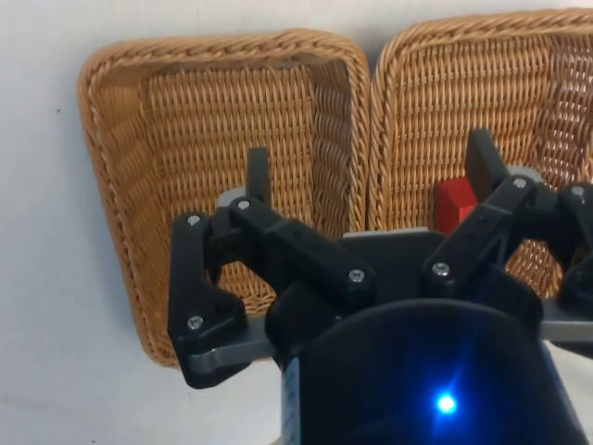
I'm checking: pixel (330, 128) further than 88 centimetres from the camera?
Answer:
No.
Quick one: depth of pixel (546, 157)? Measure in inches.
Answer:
Looks like 19.1 inches.
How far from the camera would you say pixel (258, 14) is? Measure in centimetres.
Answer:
About 41.4 centimetres.
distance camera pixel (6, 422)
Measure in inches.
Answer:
Pixel (6, 422) sits about 24.2 inches away.
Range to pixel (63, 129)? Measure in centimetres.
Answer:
Around 44.3 centimetres.
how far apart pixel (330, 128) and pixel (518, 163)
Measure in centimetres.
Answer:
About 18.2 centimetres.
